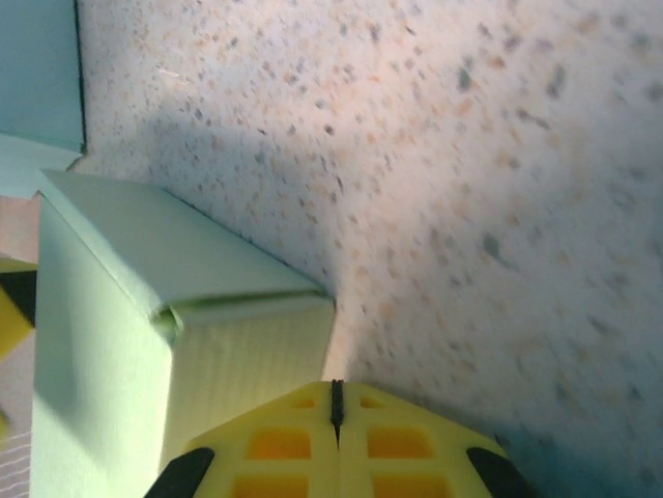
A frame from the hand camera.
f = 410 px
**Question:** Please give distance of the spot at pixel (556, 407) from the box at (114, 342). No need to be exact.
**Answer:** 88 millimetres

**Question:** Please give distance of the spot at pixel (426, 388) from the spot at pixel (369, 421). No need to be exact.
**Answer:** 17 millimetres

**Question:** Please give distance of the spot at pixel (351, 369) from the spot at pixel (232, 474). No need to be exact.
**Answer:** 44 millimetres

